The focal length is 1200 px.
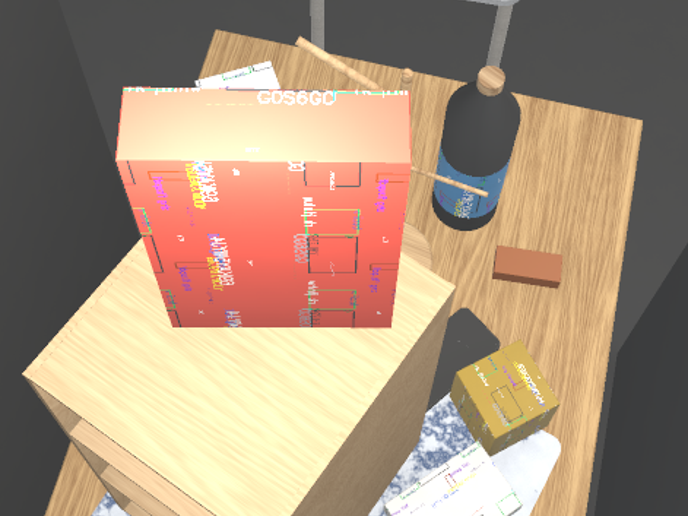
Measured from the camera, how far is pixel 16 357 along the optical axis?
1.952 metres

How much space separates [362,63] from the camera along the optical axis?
168.9cm

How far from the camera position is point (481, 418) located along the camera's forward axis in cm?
139.3

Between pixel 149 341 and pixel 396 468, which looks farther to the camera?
pixel 396 468

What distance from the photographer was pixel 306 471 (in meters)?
0.953

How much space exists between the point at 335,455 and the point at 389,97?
333 mm

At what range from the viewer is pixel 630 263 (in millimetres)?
2566

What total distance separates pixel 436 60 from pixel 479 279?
1.306 metres

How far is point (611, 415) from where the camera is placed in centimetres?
239.3

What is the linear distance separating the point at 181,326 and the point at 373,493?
0.440 m

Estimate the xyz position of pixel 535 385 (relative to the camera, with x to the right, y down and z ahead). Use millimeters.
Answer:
(223, 148, 1401)

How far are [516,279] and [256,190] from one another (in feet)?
2.718

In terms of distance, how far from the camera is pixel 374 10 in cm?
282.3

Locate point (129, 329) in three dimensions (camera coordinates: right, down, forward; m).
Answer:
(-0.176, 0.058, 1.000)

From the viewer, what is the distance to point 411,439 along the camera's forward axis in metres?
1.380
